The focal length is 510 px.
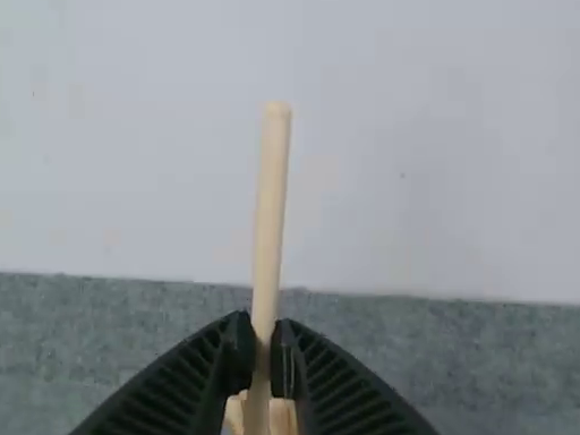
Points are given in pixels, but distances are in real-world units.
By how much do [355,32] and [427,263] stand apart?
208 millimetres

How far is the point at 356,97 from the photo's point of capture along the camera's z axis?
13.61 inches

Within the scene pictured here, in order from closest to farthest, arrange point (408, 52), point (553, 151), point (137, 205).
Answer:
point (408, 52), point (553, 151), point (137, 205)

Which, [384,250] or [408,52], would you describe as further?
[384,250]

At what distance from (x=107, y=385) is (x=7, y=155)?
18.9cm

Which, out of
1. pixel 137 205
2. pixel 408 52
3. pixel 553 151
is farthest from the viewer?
pixel 137 205

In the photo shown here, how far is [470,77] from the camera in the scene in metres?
0.33

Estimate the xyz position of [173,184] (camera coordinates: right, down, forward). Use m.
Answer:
(-0.090, -0.026, 0.399)

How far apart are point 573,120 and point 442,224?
0.12 metres

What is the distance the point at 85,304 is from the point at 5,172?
0.407 feet

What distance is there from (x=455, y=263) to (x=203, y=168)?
22.5cm

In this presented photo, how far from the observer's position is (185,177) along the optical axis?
0.40 meters

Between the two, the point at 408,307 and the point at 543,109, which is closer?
the point at 543,109

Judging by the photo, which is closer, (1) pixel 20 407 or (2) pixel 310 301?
(1) pixel 20 407

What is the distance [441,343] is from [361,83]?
22.1cm

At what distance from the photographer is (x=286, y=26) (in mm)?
319

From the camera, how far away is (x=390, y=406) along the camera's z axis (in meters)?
0.09

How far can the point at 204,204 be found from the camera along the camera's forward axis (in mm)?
411

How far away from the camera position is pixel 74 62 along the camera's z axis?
34.2 cm

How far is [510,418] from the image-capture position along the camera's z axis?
1.206 ft

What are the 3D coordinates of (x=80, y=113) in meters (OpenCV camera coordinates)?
(-0.148, -0.073, 0.366)

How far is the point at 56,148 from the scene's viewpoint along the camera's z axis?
0.39 m

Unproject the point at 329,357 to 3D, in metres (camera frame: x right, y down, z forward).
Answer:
(0.008, 0.030, 0.108)
